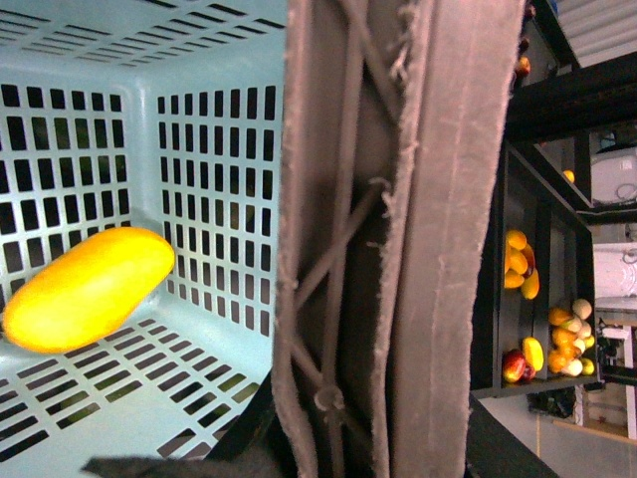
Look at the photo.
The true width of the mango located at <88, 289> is 6.3 centimetres.
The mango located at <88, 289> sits 26.1 centimetres from the camera.
